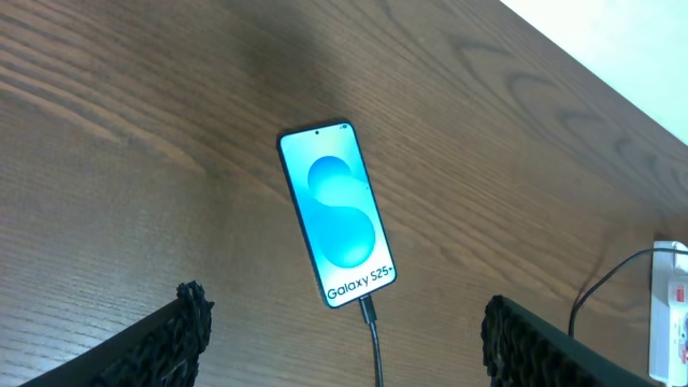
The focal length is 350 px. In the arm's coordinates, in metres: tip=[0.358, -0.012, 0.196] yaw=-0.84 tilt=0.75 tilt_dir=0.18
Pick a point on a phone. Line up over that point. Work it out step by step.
Phone: pixel (324, 166)
Going straight down, the gripper lands at: (230, 274)
Gap right in the image ~ 0.071 m
Gap up in the image ~ 0.093 m
Image right, in the arm's axes = (cos(yaw), sin(yaw)) = (cos(-0.84), sin(-0.84)) = (0.667, -0.745)
Image up, in the arm's axes = (-sin(yaw), cos(yaw)) = (0.745, 0.667)
Move = gap right * image right + gap up * image up = 0.071 * (0.667, -0.745) + 0.093 * (0.745, 0.667) = (0.117, 0.009) m
New position = tip + move = (0.358, -0.012) + (0.117, 0.009) = (0.475, -0.003) m
Distance to move = sqrt(0.117**2 + 0.009**2) = 0.117 m
Lined up before moving (within 0.02 m)? 0.117 >= 0.02, so no
